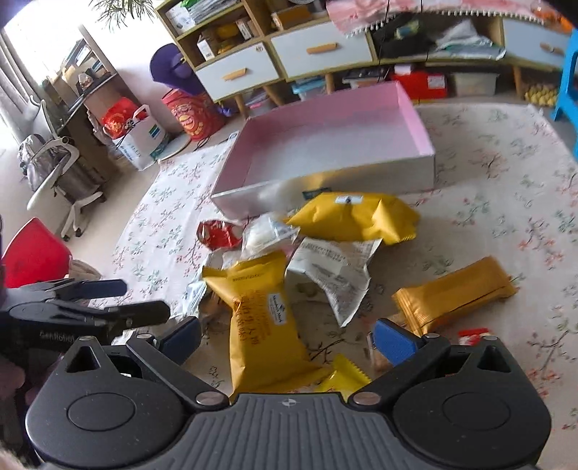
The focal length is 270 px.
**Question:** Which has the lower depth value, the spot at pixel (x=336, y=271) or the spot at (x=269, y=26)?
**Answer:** the spot at pixel (x=336, y=271)

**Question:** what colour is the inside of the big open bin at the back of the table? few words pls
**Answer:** Pale greyish pink

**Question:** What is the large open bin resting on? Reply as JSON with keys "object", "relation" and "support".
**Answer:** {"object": "large open bin", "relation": "on", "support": "table with a speckled white cover"}

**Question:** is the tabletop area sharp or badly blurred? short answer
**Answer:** Reasonably sharp

